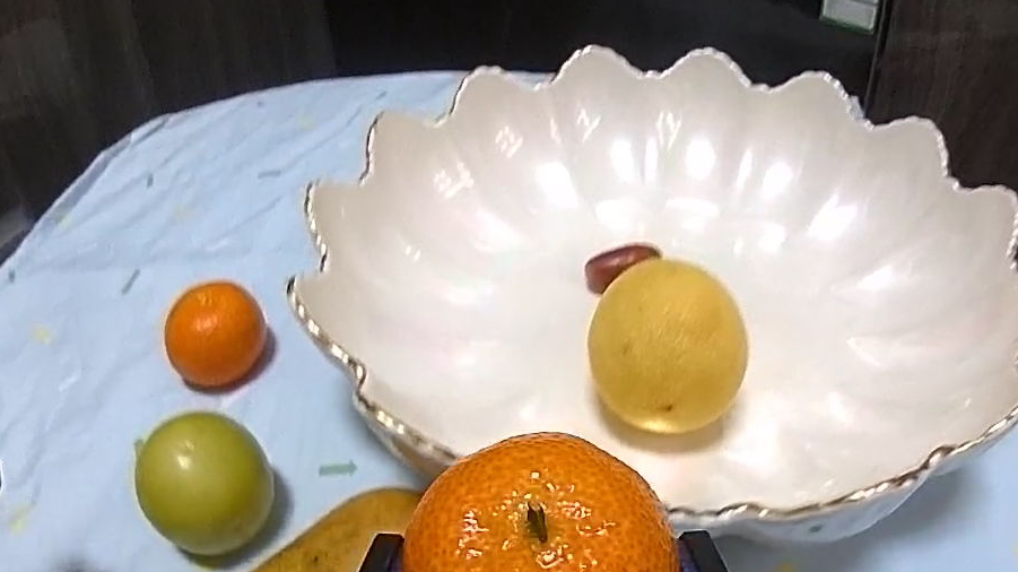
The white scalloped bowl at column 878, row 285 won't move. To reach it, does the dimpled orange mandarin go up or down in the image? up
Looking at the gripper camera image, is the yellow fruit at column 664, row 340 wider than 2 centimeters? (yes/no) yes
If the yellow fruit at column 664, row 340 were picked up and set down at the white scalloped bowl at column 878, row 285, which way would it have moved across the image: left or right? right
